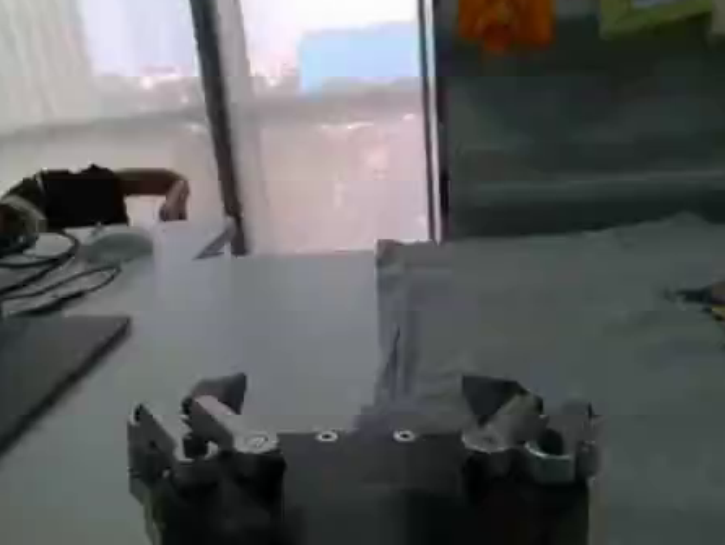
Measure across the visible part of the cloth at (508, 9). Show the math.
Physical span ≈ 17.5 cm
Endpoints: (460, 11), (552, 8)
Span in pixels = √((552 - 460)² + (11 - 8)²) = 92 px
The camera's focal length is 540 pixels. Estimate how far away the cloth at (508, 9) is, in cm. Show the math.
Distance = focal length × physical span / span in pixels = 540 × 17.5 / 92 = 102.7 cm
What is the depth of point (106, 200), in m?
1.73
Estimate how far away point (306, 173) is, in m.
1.84
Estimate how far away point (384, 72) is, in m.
1.68
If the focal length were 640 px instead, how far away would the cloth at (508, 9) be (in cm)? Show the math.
Distance = focal length × physical span / span in pixels = 640 × 17.5 / 92 = 121.7 cm
